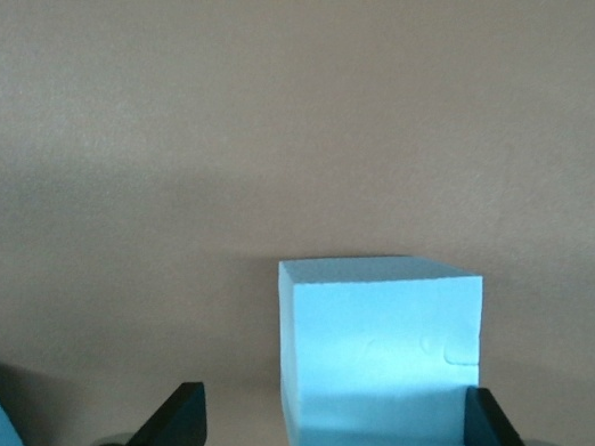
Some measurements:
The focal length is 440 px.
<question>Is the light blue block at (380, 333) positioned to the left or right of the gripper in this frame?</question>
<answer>right</answer>
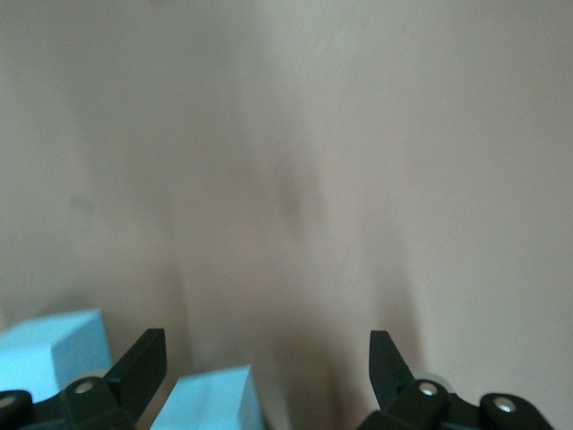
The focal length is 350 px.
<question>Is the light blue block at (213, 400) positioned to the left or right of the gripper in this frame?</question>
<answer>left</answer>
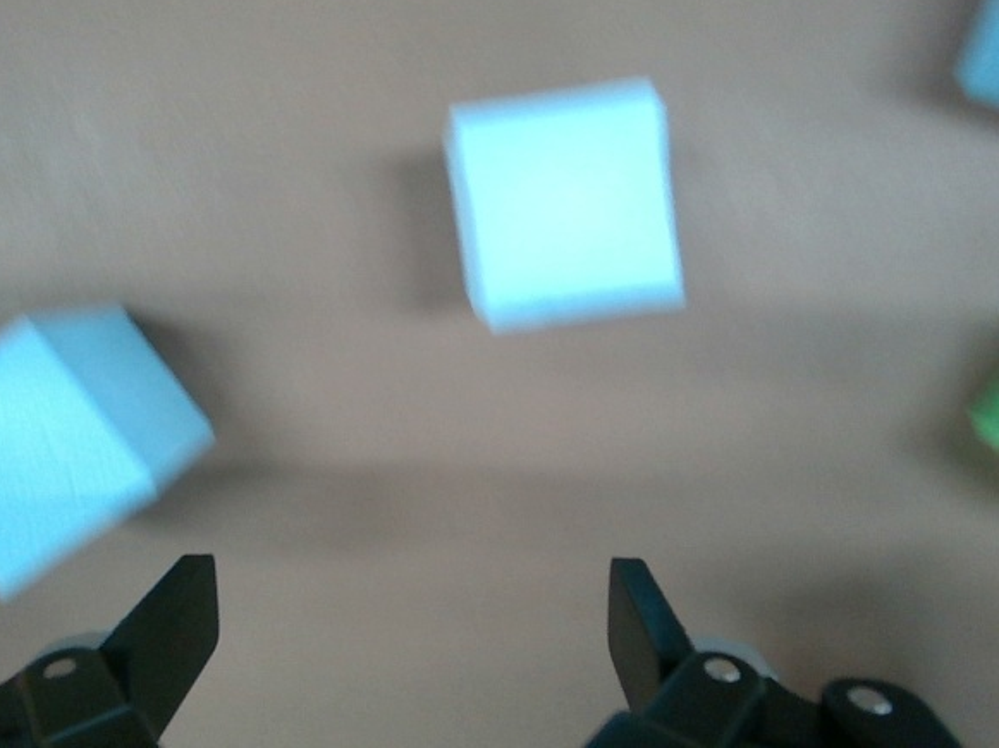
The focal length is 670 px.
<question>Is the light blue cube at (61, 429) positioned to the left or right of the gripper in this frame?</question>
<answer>left</answer>
